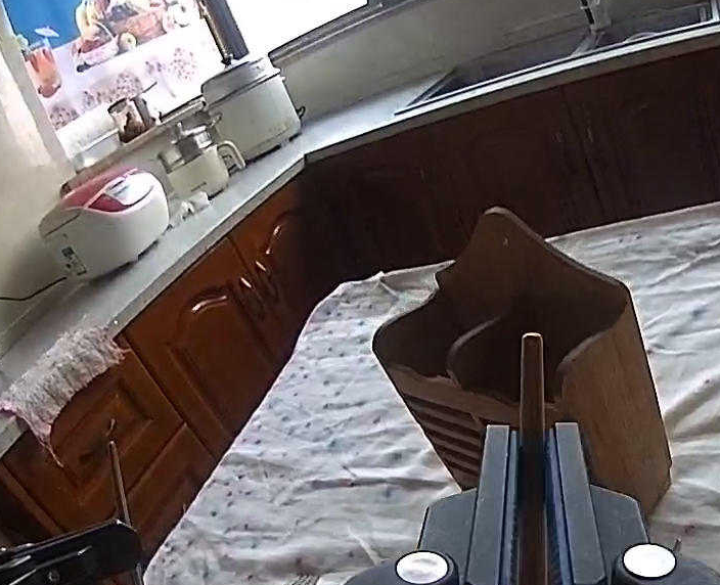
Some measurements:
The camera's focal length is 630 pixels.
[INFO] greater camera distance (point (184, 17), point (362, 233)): Point (184, 17).
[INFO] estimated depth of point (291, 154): 1.74 meters.
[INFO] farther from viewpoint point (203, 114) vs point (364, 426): Point (203, 114).
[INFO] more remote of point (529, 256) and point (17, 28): Point (17, 28).
